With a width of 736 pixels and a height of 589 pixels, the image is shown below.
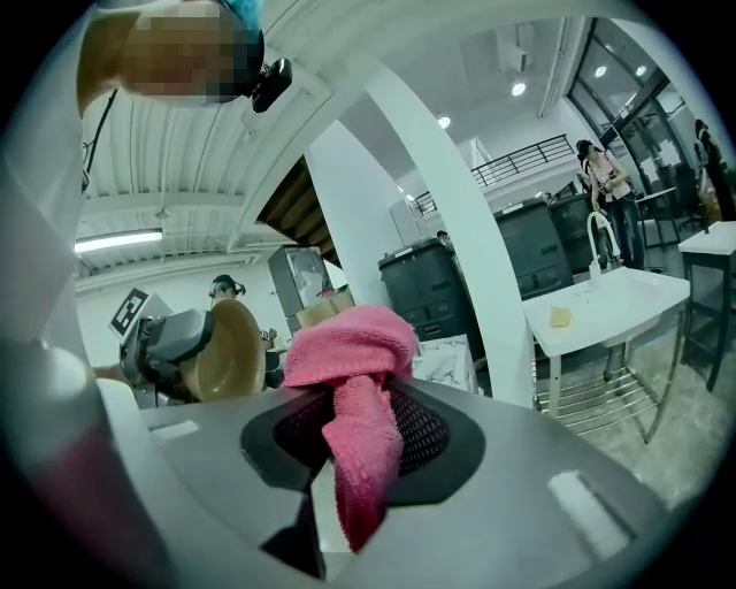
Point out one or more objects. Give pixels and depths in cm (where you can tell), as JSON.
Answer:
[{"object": "bowl", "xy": [229, 350]}, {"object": "cloth", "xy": [354, 379], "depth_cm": 8.6}]

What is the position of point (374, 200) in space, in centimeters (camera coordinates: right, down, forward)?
(9.0, -121.7, 209.8)

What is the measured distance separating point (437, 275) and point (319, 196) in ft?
3.952

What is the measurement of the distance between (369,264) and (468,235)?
0.990 metres

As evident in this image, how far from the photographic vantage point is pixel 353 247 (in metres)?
1.447

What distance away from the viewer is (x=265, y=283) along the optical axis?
343.6cm

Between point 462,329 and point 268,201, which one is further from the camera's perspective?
point 268,201

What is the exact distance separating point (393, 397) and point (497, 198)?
592.4cm

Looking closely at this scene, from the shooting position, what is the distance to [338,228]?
1.372 m

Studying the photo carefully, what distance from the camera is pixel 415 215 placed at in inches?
94.27

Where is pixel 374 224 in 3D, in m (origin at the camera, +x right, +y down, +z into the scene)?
(0.077, -0.778, 1.866)

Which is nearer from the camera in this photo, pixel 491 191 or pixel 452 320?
pixel 452 320

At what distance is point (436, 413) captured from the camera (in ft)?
0.199

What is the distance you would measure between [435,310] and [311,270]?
62.07 inches

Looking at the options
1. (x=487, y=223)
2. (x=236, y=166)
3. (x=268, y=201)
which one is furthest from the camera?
(x=268, y=201)

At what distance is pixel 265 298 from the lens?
132.02 inches

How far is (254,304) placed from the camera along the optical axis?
124.13 inches

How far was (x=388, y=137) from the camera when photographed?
340.2 cm
